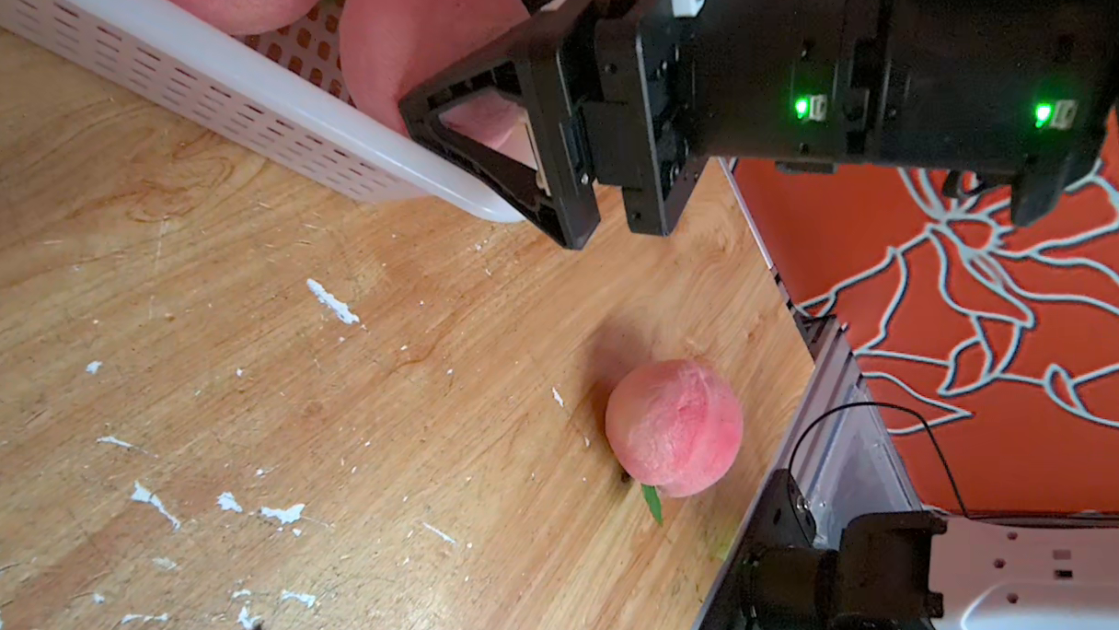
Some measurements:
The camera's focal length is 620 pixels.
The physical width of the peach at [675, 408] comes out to 78 mm.
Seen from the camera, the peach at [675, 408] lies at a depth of 353 mm.
